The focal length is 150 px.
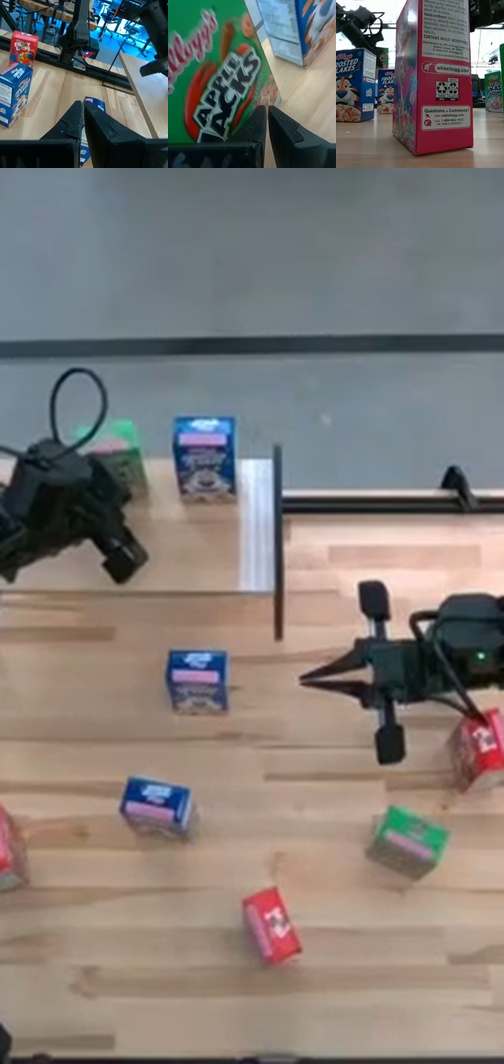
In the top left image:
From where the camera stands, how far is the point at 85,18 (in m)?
0.52

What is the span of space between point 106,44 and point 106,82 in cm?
324.1

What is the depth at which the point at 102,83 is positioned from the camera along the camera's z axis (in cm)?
60.9

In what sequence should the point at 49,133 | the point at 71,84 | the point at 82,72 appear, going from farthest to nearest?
1. the point at 82,72
2. the point at 71,84
3. the point at 49,133

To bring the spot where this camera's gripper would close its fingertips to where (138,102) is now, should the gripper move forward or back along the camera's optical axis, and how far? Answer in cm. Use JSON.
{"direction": "forward", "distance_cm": 20.3}

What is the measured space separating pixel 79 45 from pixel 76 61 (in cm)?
9.0

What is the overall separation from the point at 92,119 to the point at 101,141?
0.048 ft

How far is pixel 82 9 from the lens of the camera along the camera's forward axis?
0.51 metres

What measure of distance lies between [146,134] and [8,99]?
39.5 cm

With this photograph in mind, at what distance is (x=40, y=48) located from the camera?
2.066 ft

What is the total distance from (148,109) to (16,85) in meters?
0.24

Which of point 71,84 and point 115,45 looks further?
point 115,45

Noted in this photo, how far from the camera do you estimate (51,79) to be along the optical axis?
51.6 centimetres

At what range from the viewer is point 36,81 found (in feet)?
1.57

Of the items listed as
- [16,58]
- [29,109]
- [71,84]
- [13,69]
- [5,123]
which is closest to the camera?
[13,69]

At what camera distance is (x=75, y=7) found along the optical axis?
0.52m

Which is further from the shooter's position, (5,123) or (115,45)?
(115,45)

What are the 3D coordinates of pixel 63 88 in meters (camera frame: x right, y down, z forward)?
(-0.068, 0.014, 0.496)

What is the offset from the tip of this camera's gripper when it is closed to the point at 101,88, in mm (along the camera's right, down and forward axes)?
(63, -3, 472)

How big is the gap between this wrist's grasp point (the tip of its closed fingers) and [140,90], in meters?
0.26

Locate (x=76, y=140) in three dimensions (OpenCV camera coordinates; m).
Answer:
(-0.003, 0.021, 0.057)

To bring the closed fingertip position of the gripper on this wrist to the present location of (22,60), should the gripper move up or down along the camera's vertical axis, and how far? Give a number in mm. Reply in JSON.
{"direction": "up", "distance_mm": 90}

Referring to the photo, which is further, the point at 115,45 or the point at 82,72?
the point at 115,45

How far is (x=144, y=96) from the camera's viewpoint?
32.6 centimetres

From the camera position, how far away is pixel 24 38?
0.42 metres

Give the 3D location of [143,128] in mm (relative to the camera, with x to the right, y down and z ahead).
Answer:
(178, 135, 475)

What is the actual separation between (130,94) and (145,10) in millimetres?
358
